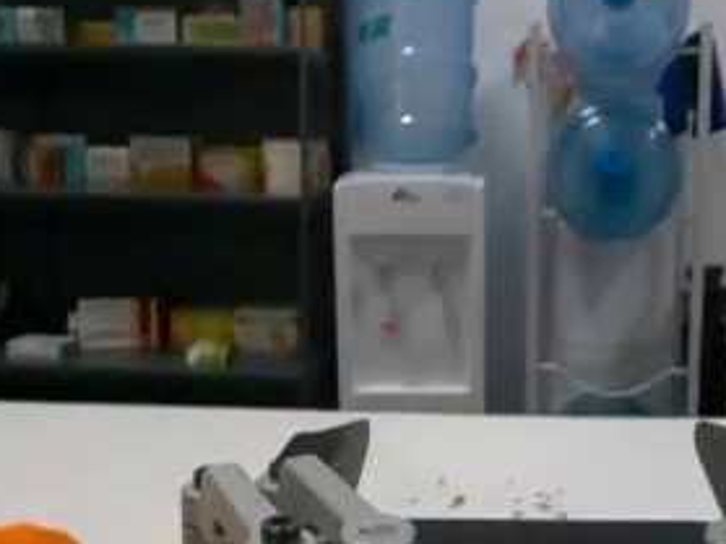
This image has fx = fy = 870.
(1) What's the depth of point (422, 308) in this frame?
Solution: approximately 1.71 m
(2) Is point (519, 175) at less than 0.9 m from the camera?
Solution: nope
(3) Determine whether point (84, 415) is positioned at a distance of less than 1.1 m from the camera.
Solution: yep
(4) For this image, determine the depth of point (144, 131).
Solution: approximately 2.14 m
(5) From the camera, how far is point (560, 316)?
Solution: approximately 2.00 m
